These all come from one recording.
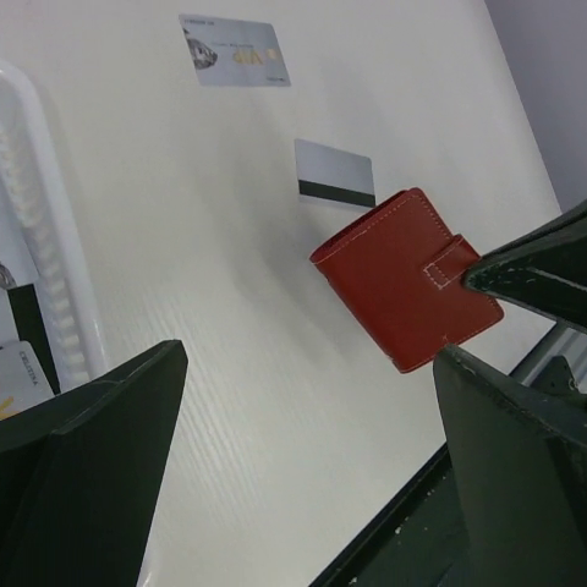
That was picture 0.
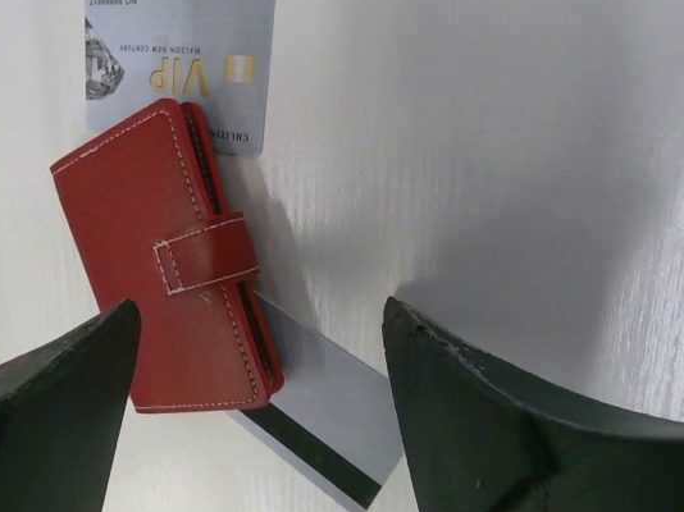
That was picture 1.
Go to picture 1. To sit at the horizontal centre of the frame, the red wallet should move right.
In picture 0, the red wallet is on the right.
